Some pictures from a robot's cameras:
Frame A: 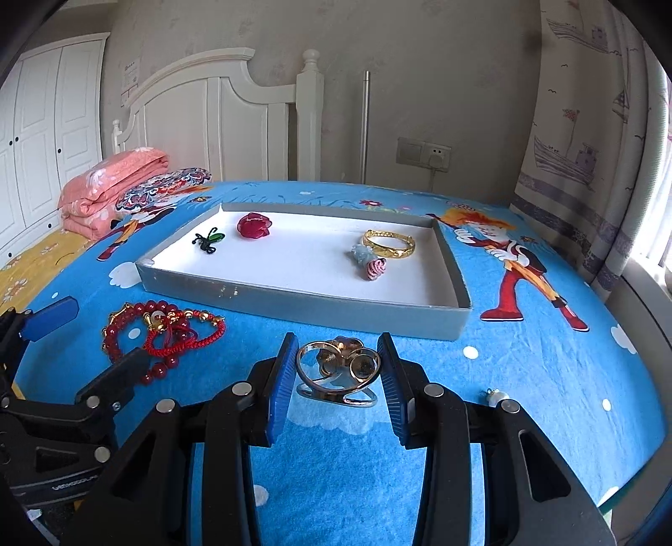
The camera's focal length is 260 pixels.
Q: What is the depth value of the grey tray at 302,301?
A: 17.7 cm.
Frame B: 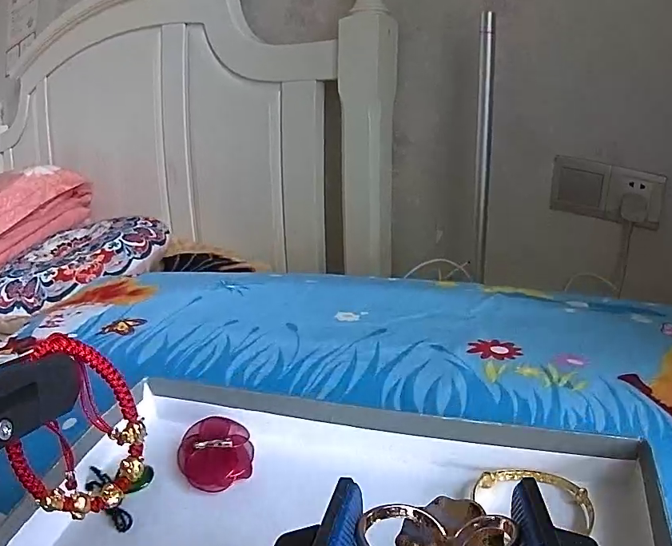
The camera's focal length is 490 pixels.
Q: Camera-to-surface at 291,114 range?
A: 85.3 cm.
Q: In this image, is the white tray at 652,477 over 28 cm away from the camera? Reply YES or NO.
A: NO.
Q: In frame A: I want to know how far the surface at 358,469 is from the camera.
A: 10.5 cm.
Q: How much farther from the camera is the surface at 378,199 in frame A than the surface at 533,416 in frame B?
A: 18.4 cm.
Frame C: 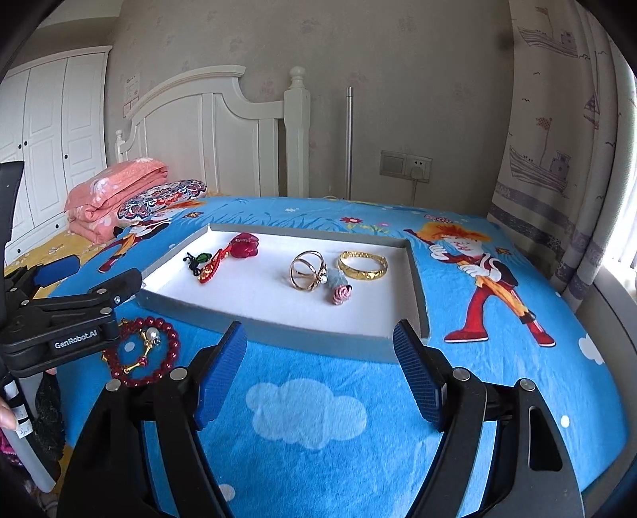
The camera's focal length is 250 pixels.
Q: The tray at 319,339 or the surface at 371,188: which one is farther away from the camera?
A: The surface at 371,188.
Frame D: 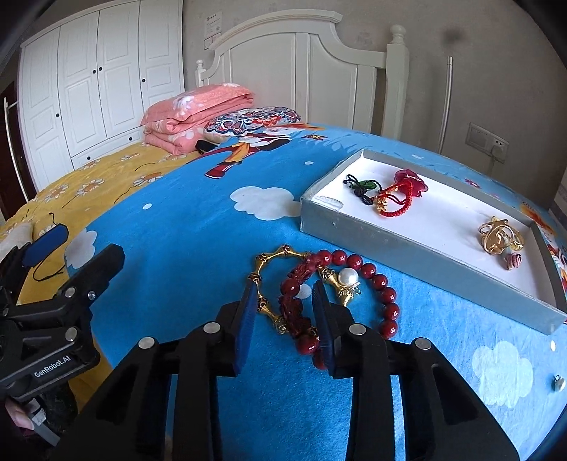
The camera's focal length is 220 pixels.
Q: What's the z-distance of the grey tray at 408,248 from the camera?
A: 13.4 cm.
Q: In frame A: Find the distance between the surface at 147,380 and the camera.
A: 12.9 cm.
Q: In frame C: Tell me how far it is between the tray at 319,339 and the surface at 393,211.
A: 39.6 cm.
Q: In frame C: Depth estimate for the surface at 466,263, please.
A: 31.8 cm.
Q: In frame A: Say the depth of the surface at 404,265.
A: 26.2 cm.
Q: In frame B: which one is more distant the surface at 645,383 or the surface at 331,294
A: The surface at 331,294.
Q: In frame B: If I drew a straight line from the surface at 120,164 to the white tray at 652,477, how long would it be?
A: 122.0 cm.
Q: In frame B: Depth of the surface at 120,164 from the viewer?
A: 112.0 cm.
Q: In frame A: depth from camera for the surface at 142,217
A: 38.1 cm.
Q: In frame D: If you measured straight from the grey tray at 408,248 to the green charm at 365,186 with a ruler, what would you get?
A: 11.8 cm.
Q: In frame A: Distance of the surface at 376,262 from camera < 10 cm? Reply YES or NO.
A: NO.
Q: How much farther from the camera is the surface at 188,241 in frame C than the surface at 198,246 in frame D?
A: 13.1 cm.
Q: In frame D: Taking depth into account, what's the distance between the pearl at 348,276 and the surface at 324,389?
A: 7.2 cm.
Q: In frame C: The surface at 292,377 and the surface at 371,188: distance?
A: 78.9 cm.
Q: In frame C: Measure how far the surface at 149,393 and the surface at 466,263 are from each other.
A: 37.8 cm.
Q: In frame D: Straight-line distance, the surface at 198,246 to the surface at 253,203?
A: 7.7 cm.
